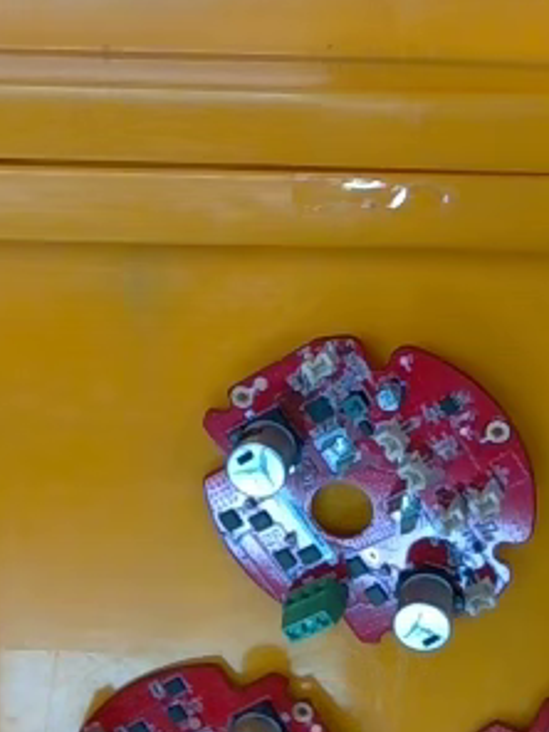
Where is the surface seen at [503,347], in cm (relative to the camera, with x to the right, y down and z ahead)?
(6.2, -0.5, 25.9)

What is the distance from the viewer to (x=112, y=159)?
19.2 cm

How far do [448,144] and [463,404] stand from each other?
87mm

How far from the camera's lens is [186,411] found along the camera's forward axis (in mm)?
275

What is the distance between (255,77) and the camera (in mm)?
218

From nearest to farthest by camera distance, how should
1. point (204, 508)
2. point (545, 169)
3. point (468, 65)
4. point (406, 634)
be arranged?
point (545, 169) → point (468, 65) → point (406, 634) → point (204, 508)

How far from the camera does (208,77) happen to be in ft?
0.719

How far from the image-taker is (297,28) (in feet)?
0.795

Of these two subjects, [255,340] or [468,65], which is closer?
[468,65]

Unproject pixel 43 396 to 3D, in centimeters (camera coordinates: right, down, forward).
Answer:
(-6.4, 0.8, 27.9)

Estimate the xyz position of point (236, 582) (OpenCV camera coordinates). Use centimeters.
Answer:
(-1.1, 6.4, 29.1)

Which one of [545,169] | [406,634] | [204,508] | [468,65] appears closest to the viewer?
[545,169]

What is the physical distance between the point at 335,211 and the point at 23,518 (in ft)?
0.496

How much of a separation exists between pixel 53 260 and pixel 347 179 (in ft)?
0.348

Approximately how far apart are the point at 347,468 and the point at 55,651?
4.40 inches

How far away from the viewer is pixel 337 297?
0.852 ft

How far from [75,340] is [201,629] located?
0.313 ft

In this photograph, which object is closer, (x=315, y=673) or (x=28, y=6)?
(x=28, y=6)

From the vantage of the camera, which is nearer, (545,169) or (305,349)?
(545,169)

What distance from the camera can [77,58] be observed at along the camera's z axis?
0.820ft

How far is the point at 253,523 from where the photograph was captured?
0.279 meters

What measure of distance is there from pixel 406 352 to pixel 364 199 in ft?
0.230

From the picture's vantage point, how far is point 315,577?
282mm
